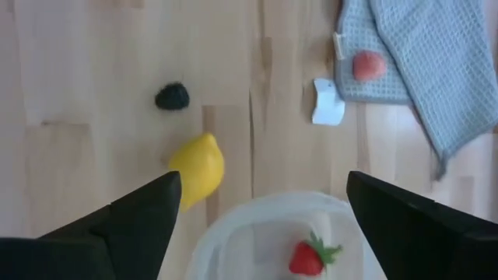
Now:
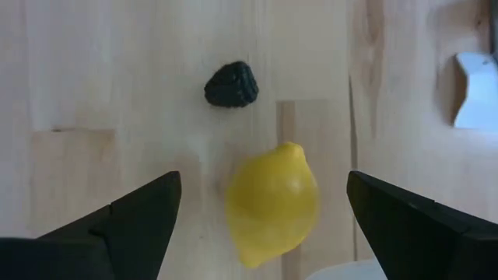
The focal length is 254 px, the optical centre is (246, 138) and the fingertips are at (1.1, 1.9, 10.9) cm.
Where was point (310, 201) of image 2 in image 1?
[219, 167]
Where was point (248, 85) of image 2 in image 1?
[183, 98]
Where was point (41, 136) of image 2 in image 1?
[34, 128]
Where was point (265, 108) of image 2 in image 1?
[194, 109]
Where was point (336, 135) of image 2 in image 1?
[241, 127]
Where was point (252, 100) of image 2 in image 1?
[185, 106]
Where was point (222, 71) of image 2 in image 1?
[166, 89]
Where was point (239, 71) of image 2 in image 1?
[177, 90]
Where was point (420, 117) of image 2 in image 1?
[292, 117]
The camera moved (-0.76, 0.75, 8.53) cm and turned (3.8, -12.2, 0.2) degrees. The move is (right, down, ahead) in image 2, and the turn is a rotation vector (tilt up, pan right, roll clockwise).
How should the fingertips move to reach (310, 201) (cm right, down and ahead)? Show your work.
In image 1: (219, 167)
Lens distortion: small
With the camera's turn undone = (219, 167) rotated by (-3.8, 12.2, -0.2) degrees = (273, 184)
Shift in x = 273 - 310 = -37 px
Pixels from centre = 273 - 246 = 27 px
Depth = (focal length * move right - pixels from centre * move ahead) / shift = (254 * (-0.76) - 27 * 8.53) / (-37) = (-193.04 - 230.31) / (-37) = -423.35 / (-37) = 11.4 cm
Right of the camera = (x - centre x) * depth / focal length = (310 - 246) * 11.4 / 254 = 2.9 cm
Down from the camera = (y - centre y) * depth / focal length = (201 - 138) * 11.4 / 254 = 2.8 cm
Offset = (right, down, depth) - fingertips = (2.9, 2.8, 11.4) - (1.1, 1.9, 10.9) = (1.8, 0.9, 0.5) cm
Would the fingertips close on that exact spot? maybe
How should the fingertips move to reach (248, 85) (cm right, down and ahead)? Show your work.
In image 1: (183, 98)
Lens distortion: small
With the camera's turn undone = (183, 98) rotated by (-3.8, 12.2, -0.2) degrees = (239, 116)
Shift in y = 116 - 85 = 31 px
Pixels from centre = 116 - 138 = -22 px
Depth = (focal length * move down - pixels from centre * move ahead) / shift = (254 * 0.75 - (-22) * 8.53) / 31 = (190.5 - (-187.66)) / 31 = 378.16 / 31 = 12.2 cm
Right of the camera = (x - centre x) * depth / focal length = (248 - 246) * 12.2 / 254 = 0.1 cm
Down from the camera = (y - centre y) * depth / focal length = (85 - 138) * 12.2 / 254 = -2.5 cm
Offset = (right, down, depth) - fingertips = (0.1, -2.5, 12.2) - (1.1, 1.9, 10.9) = (-1.0, -4.4, 1.3) cm
Would the fingertips close on that exact spot? no
